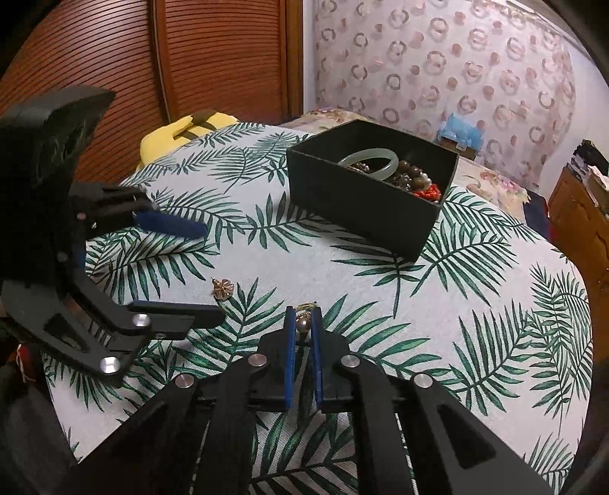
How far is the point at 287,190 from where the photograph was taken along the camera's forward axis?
0.238 m

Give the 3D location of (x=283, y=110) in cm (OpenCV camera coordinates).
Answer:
(-11.8, -85.8, 118.0)

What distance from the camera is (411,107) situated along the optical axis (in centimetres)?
151.4

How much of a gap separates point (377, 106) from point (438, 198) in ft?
6.842

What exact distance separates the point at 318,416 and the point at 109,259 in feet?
0.783

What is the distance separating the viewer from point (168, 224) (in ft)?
0.503

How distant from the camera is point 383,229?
16.8 cm

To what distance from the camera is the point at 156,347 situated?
12.9cm

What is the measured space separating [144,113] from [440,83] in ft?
6.451

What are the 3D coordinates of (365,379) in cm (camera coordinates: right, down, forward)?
(2.1, 4.1, 6.9)

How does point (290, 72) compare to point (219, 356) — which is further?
point (290, 72)

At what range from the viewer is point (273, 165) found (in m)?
0.277

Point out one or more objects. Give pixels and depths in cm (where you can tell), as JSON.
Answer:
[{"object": "worktop", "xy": [495, 304], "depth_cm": 13.9}, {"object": "pale green bangle", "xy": [367, 162]}]

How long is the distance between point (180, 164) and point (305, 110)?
222.1 cm

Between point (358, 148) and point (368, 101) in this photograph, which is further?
point (368, 101)

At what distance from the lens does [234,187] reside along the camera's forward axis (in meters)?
0.246

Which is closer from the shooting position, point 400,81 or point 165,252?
point 165,252

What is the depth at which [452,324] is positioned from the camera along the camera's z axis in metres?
0.135
